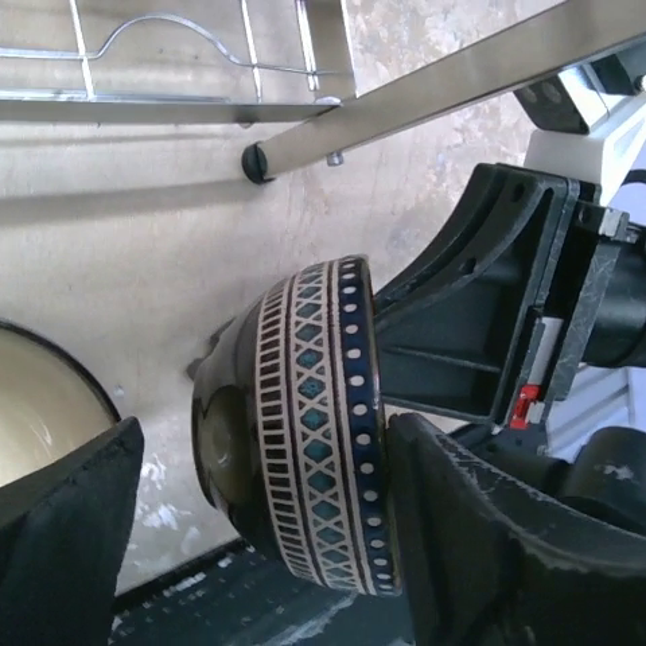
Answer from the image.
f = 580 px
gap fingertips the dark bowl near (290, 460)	0.01 m
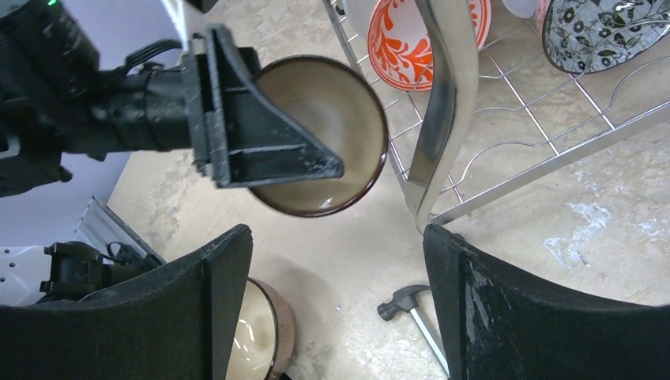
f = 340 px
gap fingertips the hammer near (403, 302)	0.21 m
